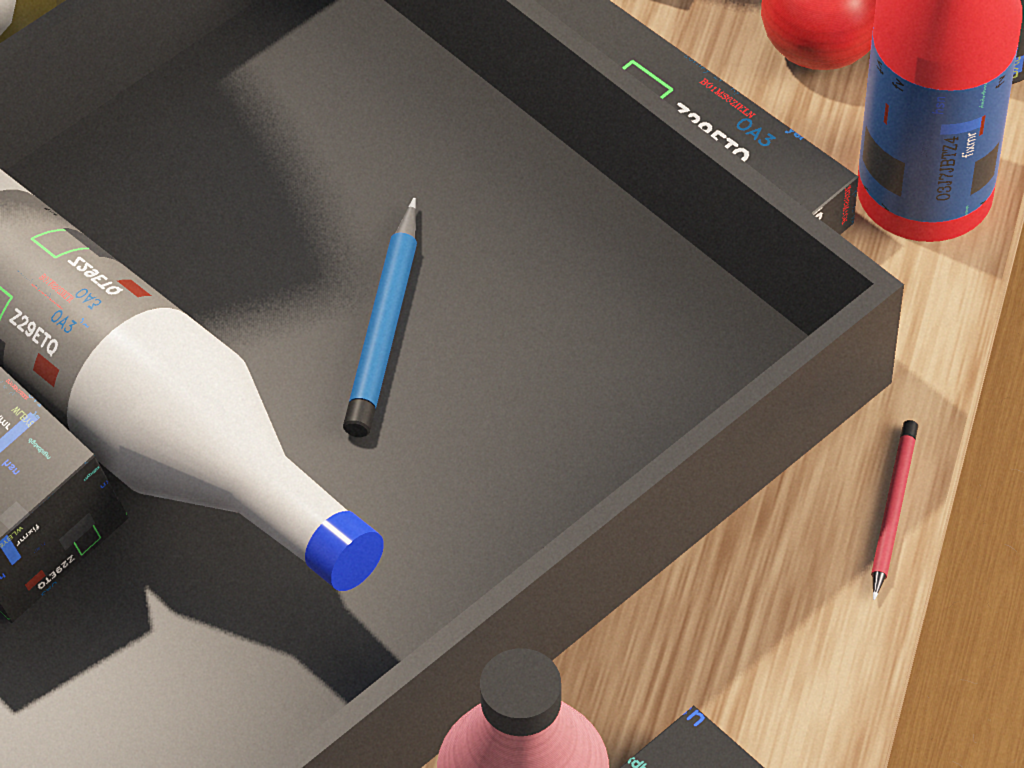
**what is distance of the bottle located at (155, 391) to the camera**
Estimated at 144 cm.

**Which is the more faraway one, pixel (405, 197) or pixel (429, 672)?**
Pixel (405, 197) is the farther one.

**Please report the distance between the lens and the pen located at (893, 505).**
Close to 150 cm.

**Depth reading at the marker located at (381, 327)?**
I'd estimate 156 cm.

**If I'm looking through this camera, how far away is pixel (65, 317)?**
Close to 147 cm.

